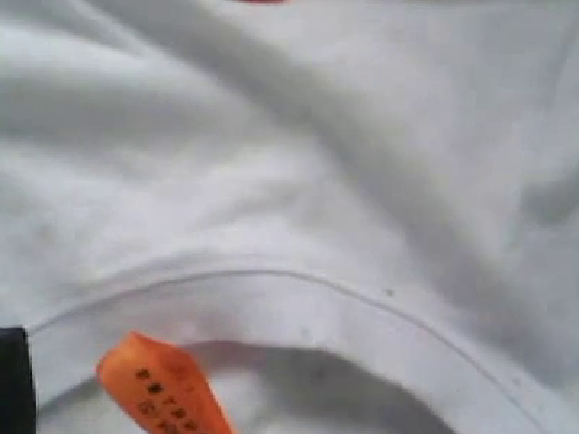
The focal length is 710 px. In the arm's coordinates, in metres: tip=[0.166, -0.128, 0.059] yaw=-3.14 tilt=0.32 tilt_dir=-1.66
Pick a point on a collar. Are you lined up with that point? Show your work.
Collar: at (285, 293)
Where the gripper would land: (307, 304)
Error right in the picture ≈ -0.005 m
Error up in the picture ≈ 0.002 m
Picture right, in the arm's axes = (cos(yaw), sin(yaw)) = (cos(-3.14), sin(-3.14)) = (-1.000, -0.002)
Picture up, in the arm's axes = (-sin(yaw), cos(yaw)) = (0.002, -1.000)
Move = error right × picture right + error up × picture up = -0.005 × (-1.000, -0.002) + 0.002 × (0.002, -1.000) = (0.005, -0.002) m
Target = tip + move = (0.166, -0.128) + (0.005, -0.002) = (0.171, -0.130) m
Distance to move = √(0.005² + (-0.002)²) = 0.005 m
Lined up (within 0.02 m)? 0.005 < 0.02, so yes
